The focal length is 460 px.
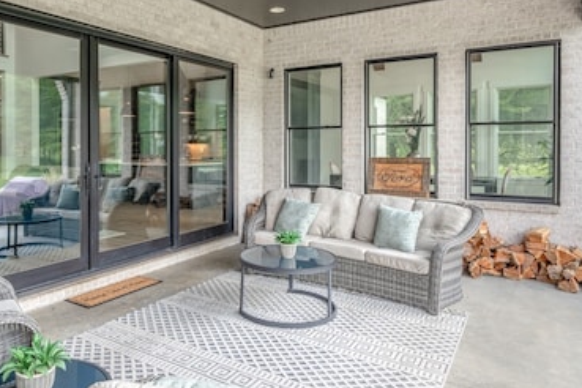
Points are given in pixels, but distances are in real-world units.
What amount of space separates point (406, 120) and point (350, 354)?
398 centimetres

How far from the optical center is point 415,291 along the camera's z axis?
176 inches

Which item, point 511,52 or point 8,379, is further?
point 511,52

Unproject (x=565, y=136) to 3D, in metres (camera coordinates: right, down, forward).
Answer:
(3.16, -0.70, 5.69)

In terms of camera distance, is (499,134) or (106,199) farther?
(499,134)

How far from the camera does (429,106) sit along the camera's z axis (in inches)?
255

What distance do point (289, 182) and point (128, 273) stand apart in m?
3.16

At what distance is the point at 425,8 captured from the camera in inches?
247

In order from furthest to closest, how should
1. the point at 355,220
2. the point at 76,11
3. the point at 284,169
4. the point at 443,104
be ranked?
the point at 284,169 → the point at 443,104 → the point at 355,220 → the point at 76,11

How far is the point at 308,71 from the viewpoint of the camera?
7269 millimetres

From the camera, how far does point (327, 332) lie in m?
3.87

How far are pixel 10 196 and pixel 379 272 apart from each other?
360cm

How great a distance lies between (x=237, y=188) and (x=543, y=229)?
3977 mm

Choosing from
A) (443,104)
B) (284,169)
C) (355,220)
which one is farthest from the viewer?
(284,169)

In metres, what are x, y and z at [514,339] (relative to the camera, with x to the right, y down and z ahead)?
(1.73, 1.12, 3.95)

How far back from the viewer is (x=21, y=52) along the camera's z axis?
3.96 m

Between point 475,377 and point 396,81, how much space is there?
4384mm

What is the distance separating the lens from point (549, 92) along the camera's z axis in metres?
5.84

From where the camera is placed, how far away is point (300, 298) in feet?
15.1

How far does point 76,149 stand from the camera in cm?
456

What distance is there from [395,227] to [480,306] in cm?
104

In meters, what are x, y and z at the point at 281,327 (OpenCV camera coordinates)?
(-0.10, 1.07, 3.88)
